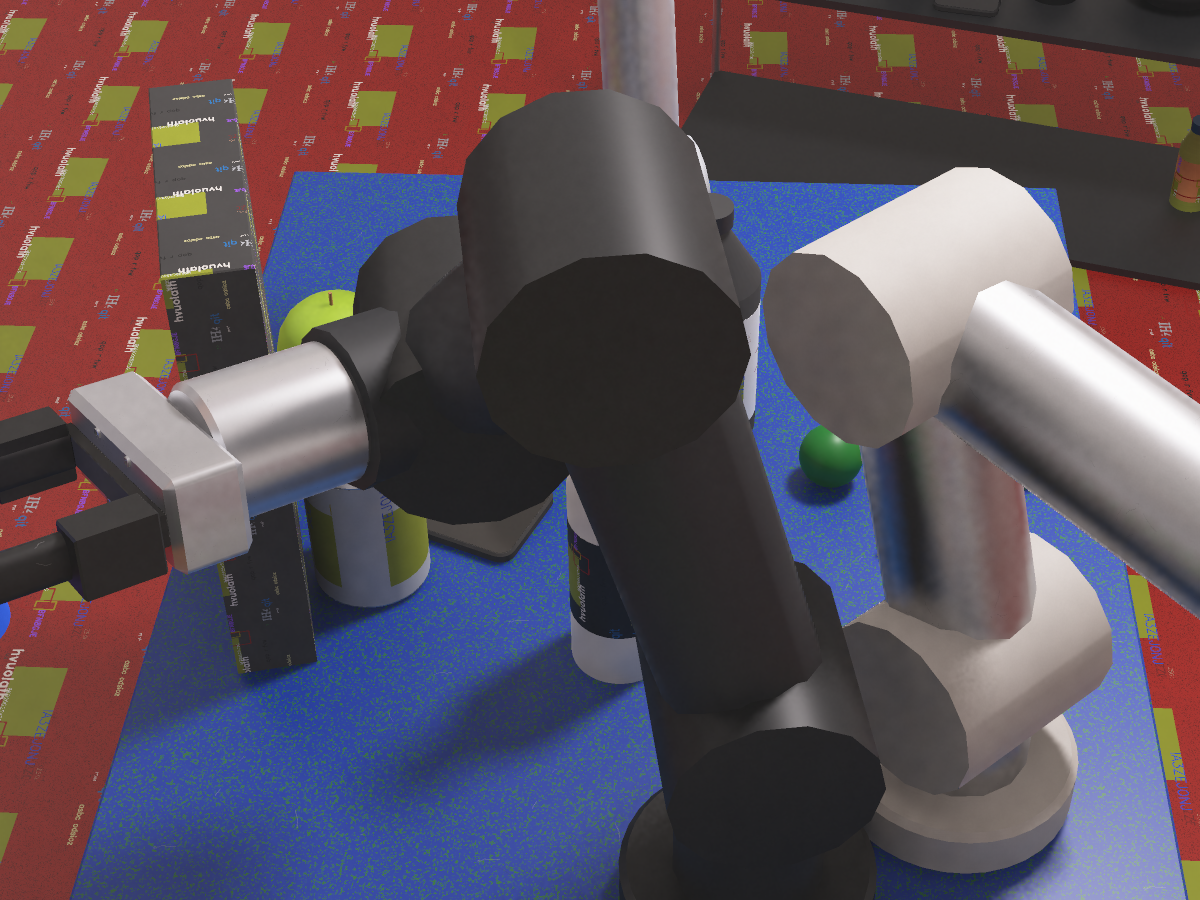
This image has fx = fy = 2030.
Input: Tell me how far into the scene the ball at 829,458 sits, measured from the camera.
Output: 133 centimeters
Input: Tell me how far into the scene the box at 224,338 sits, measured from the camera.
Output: 107 centimeters
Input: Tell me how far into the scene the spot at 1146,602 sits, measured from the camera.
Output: 212 centimeters
